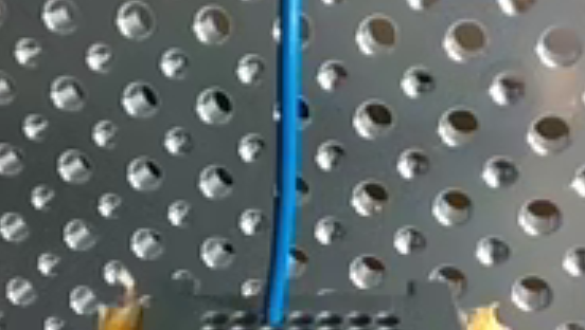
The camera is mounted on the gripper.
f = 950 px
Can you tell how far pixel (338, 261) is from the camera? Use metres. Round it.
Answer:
0.24 metres
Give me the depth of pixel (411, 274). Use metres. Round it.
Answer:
0.24 metres
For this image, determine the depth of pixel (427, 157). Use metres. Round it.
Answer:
0.23 metres
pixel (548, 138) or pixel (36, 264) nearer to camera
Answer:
pixel (548, 138)
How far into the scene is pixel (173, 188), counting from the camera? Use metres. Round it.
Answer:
0.25 metres
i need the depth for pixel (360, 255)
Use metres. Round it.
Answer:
0.24 metres
